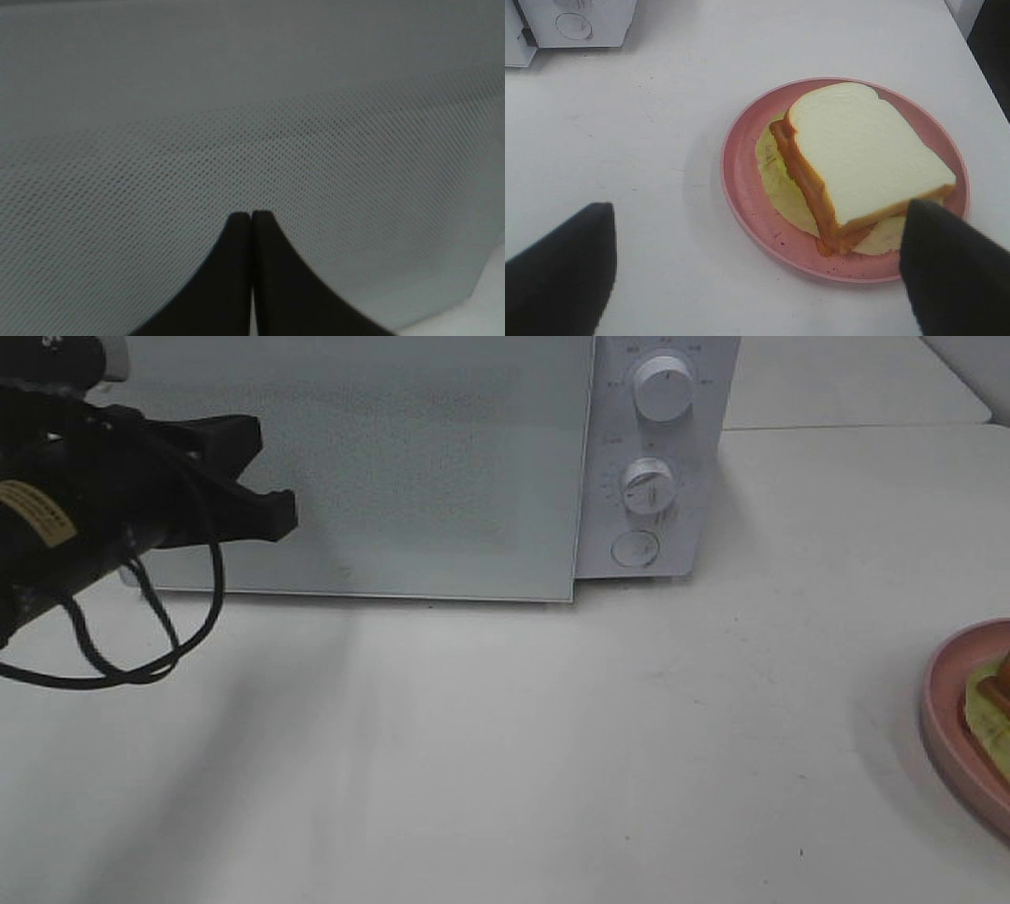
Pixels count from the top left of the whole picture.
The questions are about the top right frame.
Estimate depth: the sandwich seen at x=862, y=161. In inches, please. Number only.
15
Estimate depth: the plate seen at x=742, y=178. In inches, please. Number only.
16
how much left or right till im lined up with the sandwich seen at x=862, y=161
In inches, please.
3 to the right
